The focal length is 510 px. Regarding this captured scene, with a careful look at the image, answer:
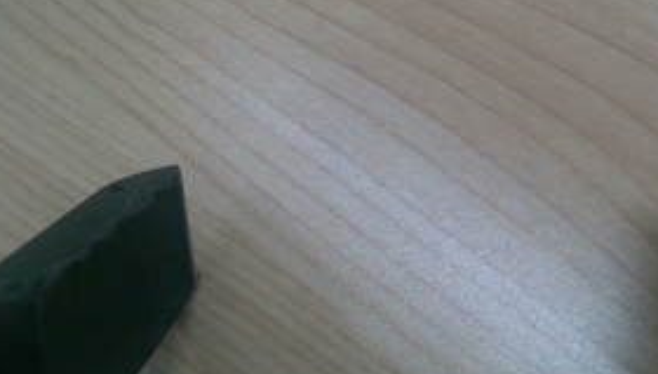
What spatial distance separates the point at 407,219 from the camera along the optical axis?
4.00 inches

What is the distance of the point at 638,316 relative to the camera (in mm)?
89

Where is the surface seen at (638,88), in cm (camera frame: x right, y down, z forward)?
(7.0, -2.2, 10.6)

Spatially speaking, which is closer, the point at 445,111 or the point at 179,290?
the point at 179,290

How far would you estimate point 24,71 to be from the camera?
0.415 ft

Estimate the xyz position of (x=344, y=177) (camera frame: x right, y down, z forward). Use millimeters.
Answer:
(4, -2, 107)

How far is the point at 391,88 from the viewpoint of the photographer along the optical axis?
114 millimetres

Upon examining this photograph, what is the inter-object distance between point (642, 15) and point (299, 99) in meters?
0.086

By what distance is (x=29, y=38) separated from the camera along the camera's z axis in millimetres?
130

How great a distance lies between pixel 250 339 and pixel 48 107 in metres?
0.071

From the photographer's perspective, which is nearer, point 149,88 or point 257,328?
point 257,328

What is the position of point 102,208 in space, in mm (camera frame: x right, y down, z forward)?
(-29, 3, 72)

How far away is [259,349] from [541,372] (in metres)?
0.051

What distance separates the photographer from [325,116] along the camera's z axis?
0.370 feet

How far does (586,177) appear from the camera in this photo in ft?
0.329

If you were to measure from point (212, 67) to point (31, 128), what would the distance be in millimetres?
41

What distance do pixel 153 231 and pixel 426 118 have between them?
0.061 meters

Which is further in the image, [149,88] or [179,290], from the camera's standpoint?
[149,88]

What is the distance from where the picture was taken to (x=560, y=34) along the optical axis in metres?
0.114

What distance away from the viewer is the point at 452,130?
10.8 cm

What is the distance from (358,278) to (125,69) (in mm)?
73
